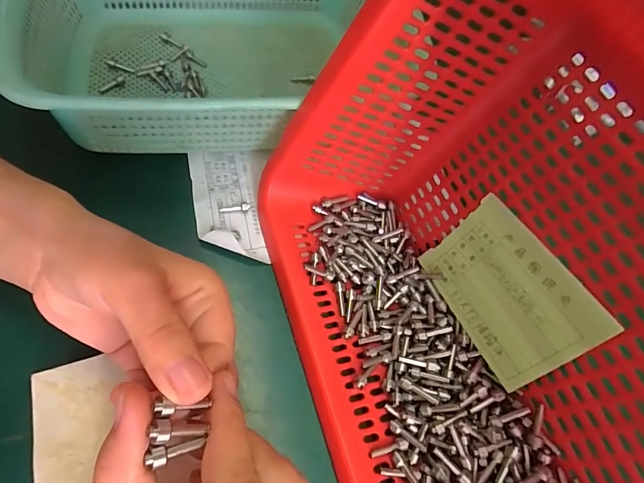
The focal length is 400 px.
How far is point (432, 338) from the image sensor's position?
0.259 m

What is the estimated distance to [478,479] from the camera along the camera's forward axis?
0.219m

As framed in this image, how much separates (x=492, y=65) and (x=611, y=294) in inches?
5.27

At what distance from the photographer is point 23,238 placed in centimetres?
17.3

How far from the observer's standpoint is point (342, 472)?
0.731ft

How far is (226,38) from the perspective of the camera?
375mm

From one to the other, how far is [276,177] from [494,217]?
5.53 inches

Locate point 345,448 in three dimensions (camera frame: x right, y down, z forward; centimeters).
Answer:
(1.2, 11.6, 22.6)

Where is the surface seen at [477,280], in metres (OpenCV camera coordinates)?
(0.095, 0.024, 0.259)

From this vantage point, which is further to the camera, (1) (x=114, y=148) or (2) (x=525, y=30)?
(1) (x=114, y=148)

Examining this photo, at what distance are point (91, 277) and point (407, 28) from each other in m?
0.189

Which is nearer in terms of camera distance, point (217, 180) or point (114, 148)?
point (114, 148)

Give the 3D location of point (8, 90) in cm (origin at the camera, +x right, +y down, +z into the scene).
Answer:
(-17.8, -8.6, 21.0)

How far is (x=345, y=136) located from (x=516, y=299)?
0.460 feet

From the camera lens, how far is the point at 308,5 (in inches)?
15.86

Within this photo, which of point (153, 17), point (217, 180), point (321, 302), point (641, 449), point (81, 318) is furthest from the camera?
point (153, 17)

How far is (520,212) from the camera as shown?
242 mm

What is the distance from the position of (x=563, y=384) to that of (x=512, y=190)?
0.109 metres

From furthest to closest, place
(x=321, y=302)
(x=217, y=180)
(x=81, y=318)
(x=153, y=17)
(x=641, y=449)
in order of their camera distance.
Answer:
(x=153, y=17) → (x=217, y=180) → (x=321, y=302) → (x=641, y=449) → (x=81, y=318)

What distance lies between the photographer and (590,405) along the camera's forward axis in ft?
0.701

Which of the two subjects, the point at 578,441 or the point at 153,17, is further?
the point at 153,17

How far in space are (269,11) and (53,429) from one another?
392 mm

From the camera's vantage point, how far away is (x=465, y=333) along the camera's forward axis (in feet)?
0.832
